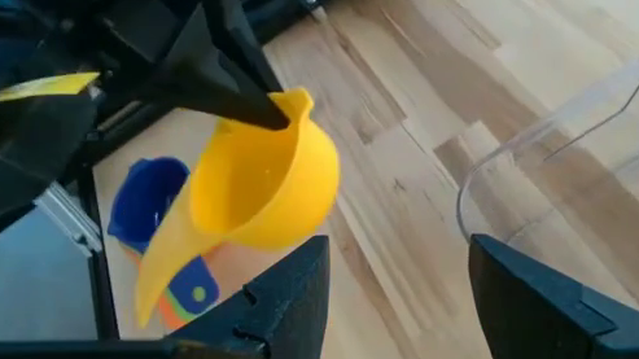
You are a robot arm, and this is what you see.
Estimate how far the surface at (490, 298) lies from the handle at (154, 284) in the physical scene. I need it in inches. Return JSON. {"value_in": 7.2}
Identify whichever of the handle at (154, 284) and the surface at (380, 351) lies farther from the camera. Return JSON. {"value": "surface at (380, 351)"}
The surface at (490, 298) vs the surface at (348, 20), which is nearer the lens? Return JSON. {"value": "surface at (490, 298)"}
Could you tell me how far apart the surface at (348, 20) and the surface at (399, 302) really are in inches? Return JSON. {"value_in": 11.1}
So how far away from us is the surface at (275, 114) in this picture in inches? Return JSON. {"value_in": 7.9}
